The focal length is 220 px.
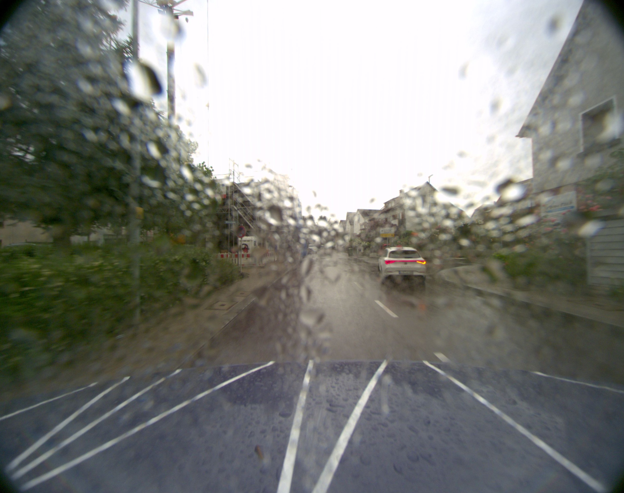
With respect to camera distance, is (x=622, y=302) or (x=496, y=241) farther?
(x=496, y=241)

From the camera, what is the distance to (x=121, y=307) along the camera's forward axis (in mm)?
3749

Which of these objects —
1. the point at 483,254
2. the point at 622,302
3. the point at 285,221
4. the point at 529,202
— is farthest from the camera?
the point at 529,202

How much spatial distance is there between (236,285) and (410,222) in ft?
104

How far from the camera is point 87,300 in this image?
3.18 meters

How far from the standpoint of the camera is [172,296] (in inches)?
198

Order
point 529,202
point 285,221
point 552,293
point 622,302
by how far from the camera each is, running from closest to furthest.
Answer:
point 622,302
point 552,293
point 285,221
point 529,202

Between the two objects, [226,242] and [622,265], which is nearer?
[622,265]

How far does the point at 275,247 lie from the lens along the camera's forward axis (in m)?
18.3

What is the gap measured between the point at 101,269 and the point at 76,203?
261cm

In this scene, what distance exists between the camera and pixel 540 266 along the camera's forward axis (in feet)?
22.2

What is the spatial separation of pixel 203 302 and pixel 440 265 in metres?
22.7

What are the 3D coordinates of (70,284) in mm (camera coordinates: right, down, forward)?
(-3207, 505, 2940)

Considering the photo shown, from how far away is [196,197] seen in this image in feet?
32.7

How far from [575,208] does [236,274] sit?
44.1ft

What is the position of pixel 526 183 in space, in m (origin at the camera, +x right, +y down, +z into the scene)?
(30.03, -8.77, 31.04)

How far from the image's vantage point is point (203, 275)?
6.56 meters

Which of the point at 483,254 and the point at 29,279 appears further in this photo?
the point at 483,254

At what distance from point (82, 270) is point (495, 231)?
114 feet

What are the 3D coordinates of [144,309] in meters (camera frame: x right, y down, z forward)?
(-3.27, 1.22, 4.30)

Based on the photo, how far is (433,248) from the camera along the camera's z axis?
879 inches

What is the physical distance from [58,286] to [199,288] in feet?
11.7

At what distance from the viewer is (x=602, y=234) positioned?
212 inches
